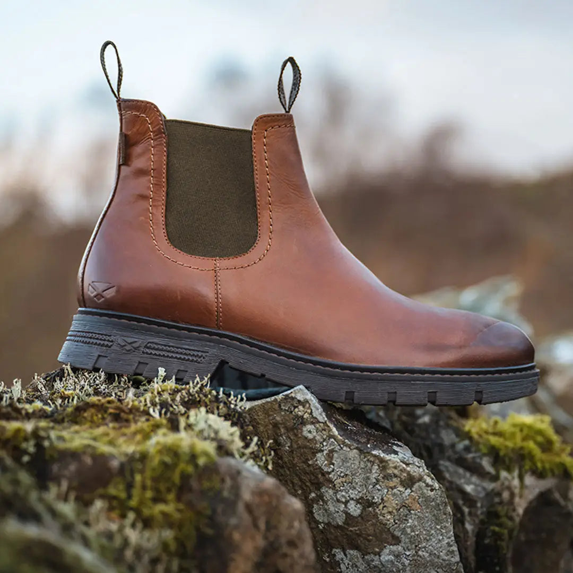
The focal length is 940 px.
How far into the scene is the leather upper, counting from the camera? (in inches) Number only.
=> 23.4
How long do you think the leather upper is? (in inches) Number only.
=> 11.1
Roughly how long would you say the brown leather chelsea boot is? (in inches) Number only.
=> 11.5
